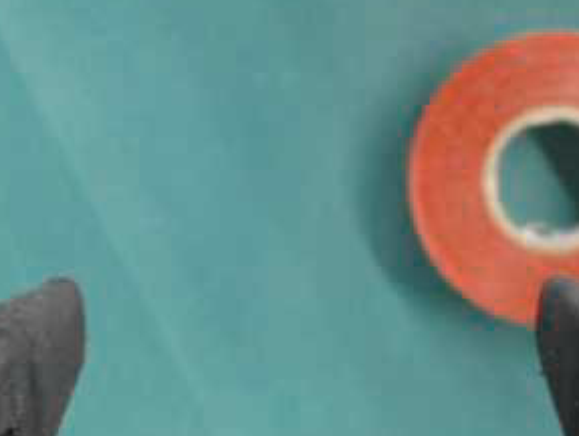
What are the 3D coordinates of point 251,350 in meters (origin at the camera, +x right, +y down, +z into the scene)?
(-0.010, 0.037, 0.353)

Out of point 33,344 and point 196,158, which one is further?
point 196,158

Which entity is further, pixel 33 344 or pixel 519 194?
pixel 519 194

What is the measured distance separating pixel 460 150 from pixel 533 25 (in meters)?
0.043

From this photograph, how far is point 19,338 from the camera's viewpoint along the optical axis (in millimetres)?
141

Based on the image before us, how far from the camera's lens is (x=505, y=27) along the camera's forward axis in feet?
1.133

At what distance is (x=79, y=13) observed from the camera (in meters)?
0.351

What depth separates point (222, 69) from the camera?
35.0 centimetres

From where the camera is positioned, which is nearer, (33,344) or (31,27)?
(33,344)

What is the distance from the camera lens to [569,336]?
0.148 m

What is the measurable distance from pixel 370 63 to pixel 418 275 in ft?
0.194

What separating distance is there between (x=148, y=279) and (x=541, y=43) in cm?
12.3

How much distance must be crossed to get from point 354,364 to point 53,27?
0.124 meters

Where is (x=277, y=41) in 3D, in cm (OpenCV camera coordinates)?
(-0.3, -4.8, 34.9)

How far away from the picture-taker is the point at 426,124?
13.01 inches

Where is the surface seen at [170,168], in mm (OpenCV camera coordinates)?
(-32, -13, 352)

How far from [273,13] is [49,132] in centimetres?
7.0

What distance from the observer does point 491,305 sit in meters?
0.332

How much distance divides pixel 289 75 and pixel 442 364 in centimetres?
9.0

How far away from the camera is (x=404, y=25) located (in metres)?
0.347

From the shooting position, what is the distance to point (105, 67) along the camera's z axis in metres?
0.351
